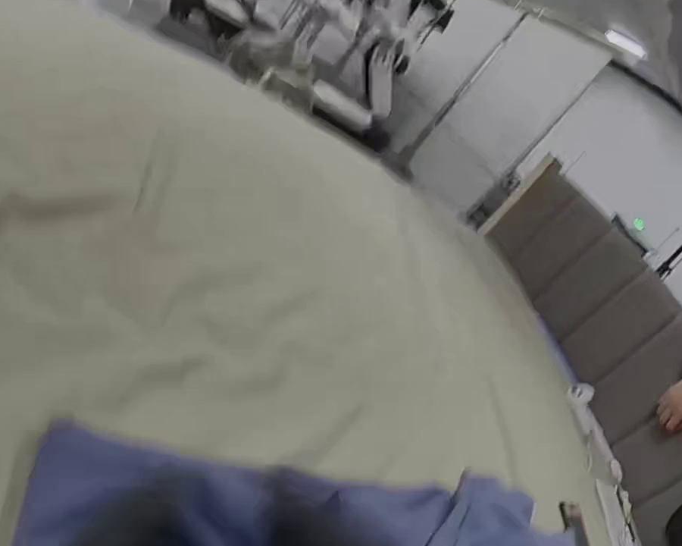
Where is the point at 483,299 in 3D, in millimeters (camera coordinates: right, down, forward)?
(297, 53, 869)

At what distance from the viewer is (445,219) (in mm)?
1179

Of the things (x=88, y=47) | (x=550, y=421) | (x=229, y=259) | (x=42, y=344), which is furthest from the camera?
(x=550, y=421)

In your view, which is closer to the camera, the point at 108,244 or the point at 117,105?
the point at 108,244

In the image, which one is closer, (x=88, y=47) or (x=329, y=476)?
(x=329, y=476)

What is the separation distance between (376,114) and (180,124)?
7.826ft

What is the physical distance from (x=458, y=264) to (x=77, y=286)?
80.6 centimetres

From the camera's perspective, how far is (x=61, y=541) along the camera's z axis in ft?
0.440

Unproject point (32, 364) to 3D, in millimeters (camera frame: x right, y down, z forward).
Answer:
(-158, 48, 180)

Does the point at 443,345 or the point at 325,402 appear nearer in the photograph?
the point at 325,402

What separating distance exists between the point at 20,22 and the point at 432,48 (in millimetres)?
4117

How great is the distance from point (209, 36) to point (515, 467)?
3.817 metres

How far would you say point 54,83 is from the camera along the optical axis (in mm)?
382

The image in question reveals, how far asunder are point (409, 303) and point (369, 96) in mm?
2417

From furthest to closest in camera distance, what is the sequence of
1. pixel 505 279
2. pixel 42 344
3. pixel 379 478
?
1. pixel 505 279
2. pixel 379 478
3. pixel 42 344

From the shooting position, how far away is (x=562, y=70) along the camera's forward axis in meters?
2.632

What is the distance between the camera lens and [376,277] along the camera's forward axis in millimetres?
563

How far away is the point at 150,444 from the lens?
0.201 m

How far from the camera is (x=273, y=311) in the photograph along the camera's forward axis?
0.361 meters

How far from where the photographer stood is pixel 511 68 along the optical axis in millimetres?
3025

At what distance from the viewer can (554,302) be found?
116.8cm

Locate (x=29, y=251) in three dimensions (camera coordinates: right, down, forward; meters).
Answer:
(-0.195, -0.016, 0.222)

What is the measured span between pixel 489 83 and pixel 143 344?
11.756 ft
